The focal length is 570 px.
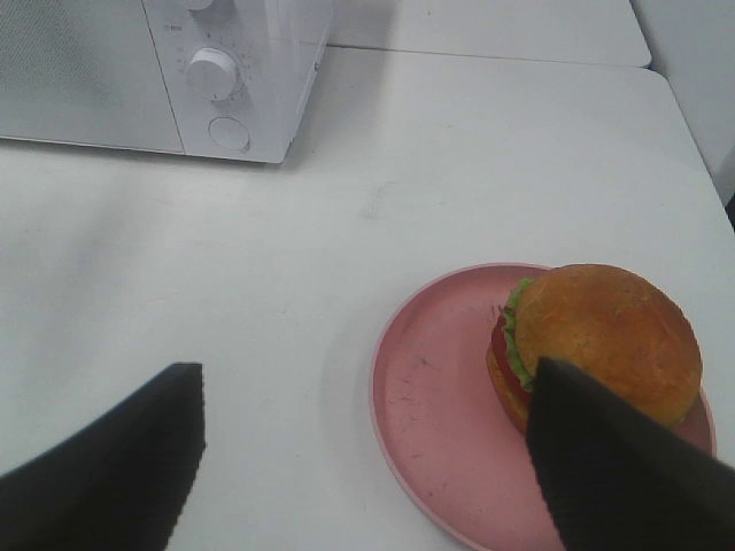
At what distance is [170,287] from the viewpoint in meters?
0.452

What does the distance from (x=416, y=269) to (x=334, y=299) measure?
73mm

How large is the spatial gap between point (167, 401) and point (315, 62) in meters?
0.566

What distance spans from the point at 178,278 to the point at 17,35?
9.19 inches

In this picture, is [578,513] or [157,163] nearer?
[578,513]

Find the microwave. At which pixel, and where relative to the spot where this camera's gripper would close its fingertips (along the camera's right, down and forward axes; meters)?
[173, 69], offset (-0.157, -0.180, 0.346)

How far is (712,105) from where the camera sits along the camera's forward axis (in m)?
0.570

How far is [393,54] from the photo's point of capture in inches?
27.25

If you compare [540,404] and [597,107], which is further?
[597,107]

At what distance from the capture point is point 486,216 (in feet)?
1.677

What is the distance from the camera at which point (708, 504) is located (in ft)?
0.224

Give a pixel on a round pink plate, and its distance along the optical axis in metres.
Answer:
(436, 402), 0.384 metres

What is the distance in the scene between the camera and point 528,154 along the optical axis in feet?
1.875

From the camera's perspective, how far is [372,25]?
0.738 meters

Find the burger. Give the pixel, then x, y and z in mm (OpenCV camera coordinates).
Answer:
(603, 338), at (125, 45, 306)

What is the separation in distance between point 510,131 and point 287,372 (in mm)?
350

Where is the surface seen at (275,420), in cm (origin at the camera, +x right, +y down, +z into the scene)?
(-6.1, 11.0, 37.9)

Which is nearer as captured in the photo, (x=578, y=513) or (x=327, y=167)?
(x=578, y=513)

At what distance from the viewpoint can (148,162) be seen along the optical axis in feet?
1.812

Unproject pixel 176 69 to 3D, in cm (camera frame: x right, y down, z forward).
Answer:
(-15.5, -14.8, 46.6)
